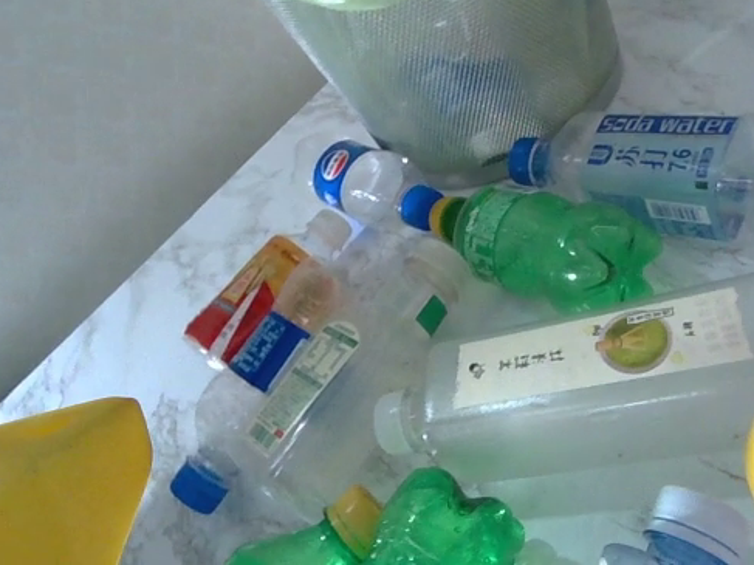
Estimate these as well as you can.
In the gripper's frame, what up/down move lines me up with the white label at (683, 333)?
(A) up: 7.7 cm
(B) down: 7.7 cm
(B)
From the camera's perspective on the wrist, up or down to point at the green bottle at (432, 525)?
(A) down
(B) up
(A)
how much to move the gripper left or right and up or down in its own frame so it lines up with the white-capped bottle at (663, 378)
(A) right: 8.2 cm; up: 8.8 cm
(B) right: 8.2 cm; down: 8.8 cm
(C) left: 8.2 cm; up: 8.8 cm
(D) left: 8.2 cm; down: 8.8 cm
(B)
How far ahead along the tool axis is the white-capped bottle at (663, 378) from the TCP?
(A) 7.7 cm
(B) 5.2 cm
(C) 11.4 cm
(C)
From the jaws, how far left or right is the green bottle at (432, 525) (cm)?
Left: 0.6 cm.
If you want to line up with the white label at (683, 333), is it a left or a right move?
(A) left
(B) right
(B)
